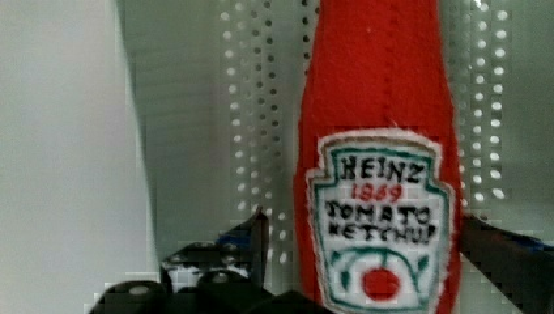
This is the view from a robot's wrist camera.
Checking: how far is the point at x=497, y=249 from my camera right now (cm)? ~14 centimetres
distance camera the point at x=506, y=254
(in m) ~0.14 metres
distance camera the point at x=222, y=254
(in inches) ~5 inches
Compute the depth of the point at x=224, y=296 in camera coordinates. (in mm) ~95 millimetres
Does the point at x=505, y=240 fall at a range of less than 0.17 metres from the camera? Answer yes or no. Yes
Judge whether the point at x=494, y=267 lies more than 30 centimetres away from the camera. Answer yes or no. No
